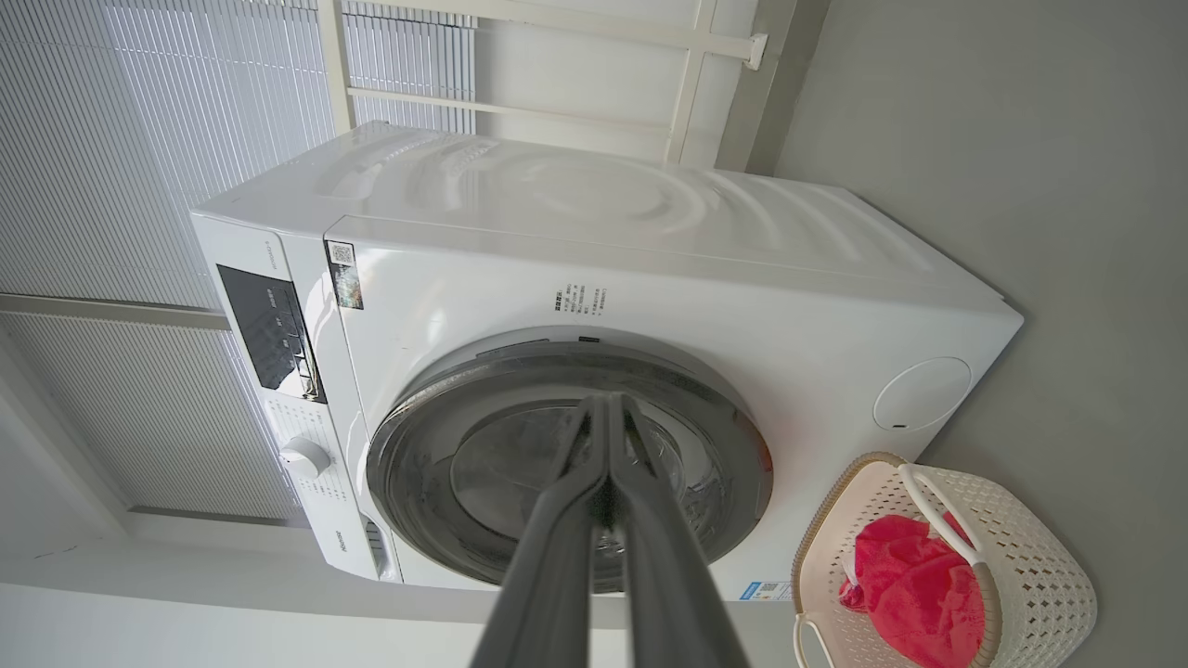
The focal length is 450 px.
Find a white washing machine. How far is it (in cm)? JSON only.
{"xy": [468, 279], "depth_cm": 40.5}
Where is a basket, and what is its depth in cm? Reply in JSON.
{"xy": [1037, 590], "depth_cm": 30.0}
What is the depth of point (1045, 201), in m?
0.41
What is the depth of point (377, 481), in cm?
44.4
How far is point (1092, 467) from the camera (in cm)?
35.2
